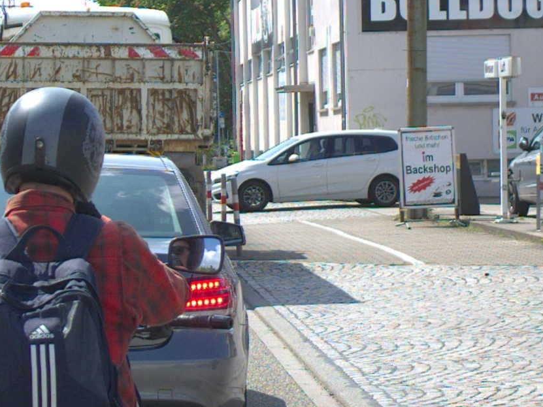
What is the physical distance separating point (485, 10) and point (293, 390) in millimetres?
36815

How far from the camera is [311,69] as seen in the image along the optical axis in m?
63.9

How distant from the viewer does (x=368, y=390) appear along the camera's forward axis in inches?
537

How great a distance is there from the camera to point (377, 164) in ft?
153

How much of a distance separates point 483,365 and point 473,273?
834 cm

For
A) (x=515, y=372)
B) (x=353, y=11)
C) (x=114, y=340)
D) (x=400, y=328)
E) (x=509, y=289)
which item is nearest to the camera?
(x=114, y=340)

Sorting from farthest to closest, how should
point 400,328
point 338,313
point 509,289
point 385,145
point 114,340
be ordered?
point 385,145, point 509,289, point 338,313, point 400,328, point 114,340

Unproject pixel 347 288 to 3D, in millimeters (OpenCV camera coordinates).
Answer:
(747, 836, 22326)

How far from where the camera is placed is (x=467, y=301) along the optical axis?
2014 centimetres

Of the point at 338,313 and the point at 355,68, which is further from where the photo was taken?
the point at 355,68

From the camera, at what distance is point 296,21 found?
224 feet

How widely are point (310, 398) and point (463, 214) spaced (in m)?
23.0

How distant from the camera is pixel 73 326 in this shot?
4.66 m

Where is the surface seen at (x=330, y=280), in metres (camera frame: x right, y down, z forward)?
(0.61, 0.80, 23.35)

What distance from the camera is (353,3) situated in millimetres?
52397

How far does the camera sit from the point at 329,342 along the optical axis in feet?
54.7

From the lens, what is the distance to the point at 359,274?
24.2 meters

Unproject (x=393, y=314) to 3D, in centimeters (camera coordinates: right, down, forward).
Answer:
(103, 93, 1908)

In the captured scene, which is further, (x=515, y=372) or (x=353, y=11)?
(x=353, y=11)

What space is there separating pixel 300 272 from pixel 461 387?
11.2 metres

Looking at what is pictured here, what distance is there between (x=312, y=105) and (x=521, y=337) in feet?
156

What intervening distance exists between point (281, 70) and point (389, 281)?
49.8 m

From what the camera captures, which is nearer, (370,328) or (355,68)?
(370,328)
